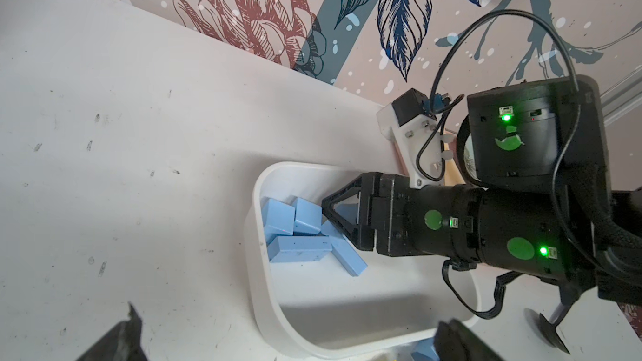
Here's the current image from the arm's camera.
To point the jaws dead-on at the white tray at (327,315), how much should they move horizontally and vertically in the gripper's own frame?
The gripper should go 0.040 meters right and 0.180 meters down.
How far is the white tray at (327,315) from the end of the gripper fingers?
The gap is 0.235 meters.
